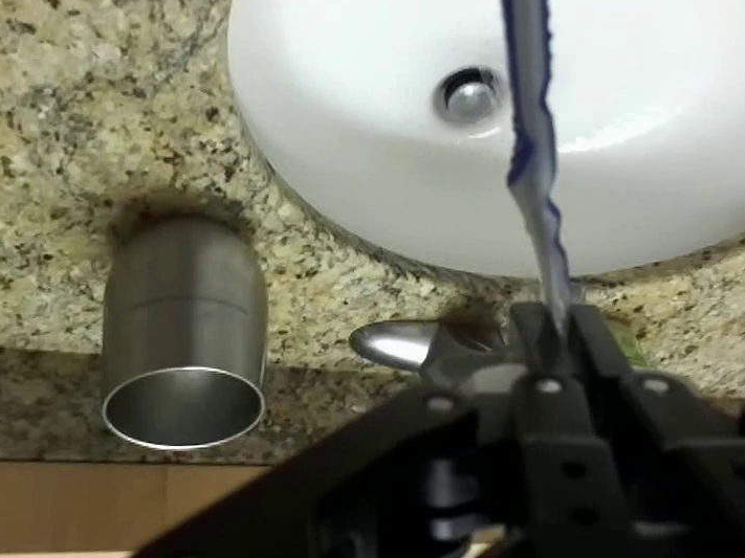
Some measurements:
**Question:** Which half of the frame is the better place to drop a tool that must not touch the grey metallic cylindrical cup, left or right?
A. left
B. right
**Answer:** B

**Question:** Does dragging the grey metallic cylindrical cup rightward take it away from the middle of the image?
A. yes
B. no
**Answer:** B

